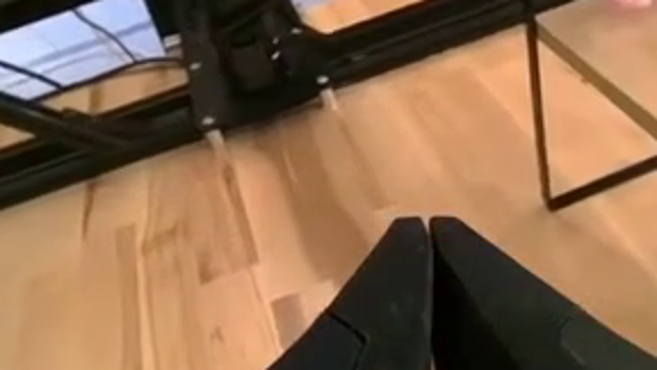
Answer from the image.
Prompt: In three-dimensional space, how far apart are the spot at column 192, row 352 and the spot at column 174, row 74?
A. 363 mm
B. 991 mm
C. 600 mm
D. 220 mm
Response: A

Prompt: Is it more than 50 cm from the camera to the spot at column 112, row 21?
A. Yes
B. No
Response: A

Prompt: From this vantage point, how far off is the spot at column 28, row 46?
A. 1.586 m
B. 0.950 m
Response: B

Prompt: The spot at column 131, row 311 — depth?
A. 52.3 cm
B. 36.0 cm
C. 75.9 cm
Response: A

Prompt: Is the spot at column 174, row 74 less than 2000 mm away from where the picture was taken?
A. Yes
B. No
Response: A

